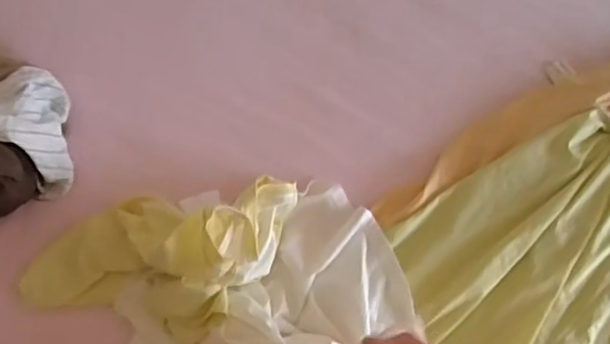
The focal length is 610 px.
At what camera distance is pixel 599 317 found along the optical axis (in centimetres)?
75.3

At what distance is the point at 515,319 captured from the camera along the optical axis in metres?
0.740

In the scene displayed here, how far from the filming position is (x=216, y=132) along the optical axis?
83.6 centimetres

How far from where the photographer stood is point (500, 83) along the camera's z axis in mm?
831

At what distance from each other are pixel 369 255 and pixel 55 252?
15.05 inches

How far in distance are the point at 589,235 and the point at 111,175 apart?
611 millimetres

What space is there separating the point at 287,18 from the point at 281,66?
0.067 metres

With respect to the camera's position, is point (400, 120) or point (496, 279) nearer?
point (496, 279)

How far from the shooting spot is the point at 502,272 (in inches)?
29.62

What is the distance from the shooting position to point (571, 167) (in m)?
0.760

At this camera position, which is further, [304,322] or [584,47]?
[584,47]

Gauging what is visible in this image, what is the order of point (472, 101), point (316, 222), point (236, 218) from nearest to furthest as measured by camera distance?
1. point (236, 218)
2. point (316, 222)
3. point (472, 101)

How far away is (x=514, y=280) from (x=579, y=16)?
370 millimetres

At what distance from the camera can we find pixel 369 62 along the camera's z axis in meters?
0.844

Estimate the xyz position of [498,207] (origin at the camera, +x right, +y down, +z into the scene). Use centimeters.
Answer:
(24.1, 4.4, 76.1)

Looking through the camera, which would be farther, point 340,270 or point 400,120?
point 400,120

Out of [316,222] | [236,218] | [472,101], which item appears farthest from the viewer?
[472,101]

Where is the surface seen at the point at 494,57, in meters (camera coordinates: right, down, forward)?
(0.258, -0.155, 0.835)

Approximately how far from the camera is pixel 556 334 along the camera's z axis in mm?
743

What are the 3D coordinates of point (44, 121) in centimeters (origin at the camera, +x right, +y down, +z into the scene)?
(-30.4, -5.9, 71.6)

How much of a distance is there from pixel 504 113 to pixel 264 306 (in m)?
0.397

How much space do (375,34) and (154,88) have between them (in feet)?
1.015

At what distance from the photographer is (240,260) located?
678mm
